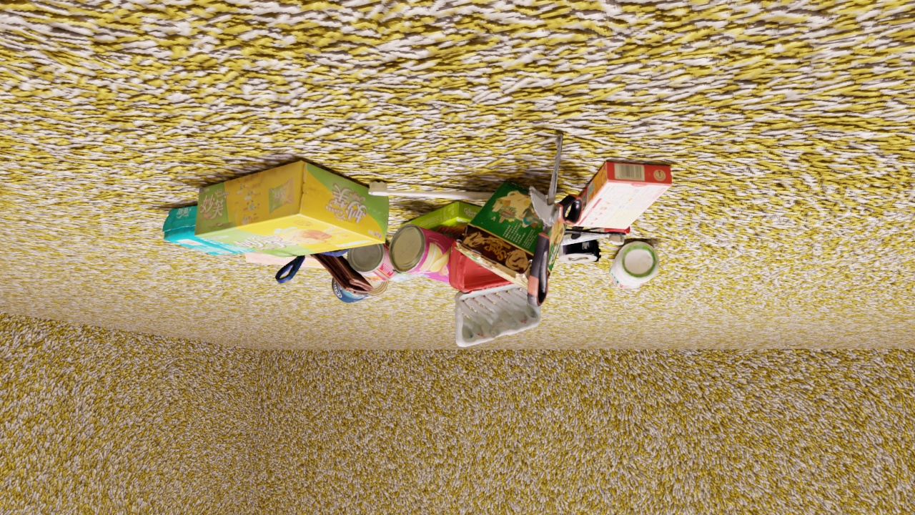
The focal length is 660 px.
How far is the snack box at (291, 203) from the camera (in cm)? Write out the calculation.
Edges: (197, 208), (388, 208)
Real size parallel to the image plane ≈ 25.4 cm
Size in the image = 388 - 197 = 191 px
Depth = focal length · real size / size in the image = 660 · 25.4 / 191 = 87.8 cm
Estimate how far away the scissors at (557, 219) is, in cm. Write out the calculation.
Edges: (562, 133), (533, 306)
Real size parallel to the image plane ≈ 19.5 cm
Size in the image = √((562 - 533)² + (306 - 133)²) = 175 px
Depth = focal length · real size / size in the image = 660 · 19.5 / 175 = 73.5 cm
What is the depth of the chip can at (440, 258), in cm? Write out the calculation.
Edges: (389, 245), (508, 283)
Real size parallel to the image plane ≈ 18.6 cm
Size in the image = √((508 - 389)² + (283 - 245)²) = 125 px
Depth = focal length · real size / size in the image = 660 · 18.6 / 125 = 98.2 cm
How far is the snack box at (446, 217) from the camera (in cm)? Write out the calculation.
Edges: (402, 224), (480, 206)
Real size parallel to the image plane ≈ 12.0 cm
Size in the image = √((480 - 402)² + (224 - 206)²) = 80 px
Depth = focal length · real size / size in the image = 660 · 12.0 / 80 = 99.0 cm
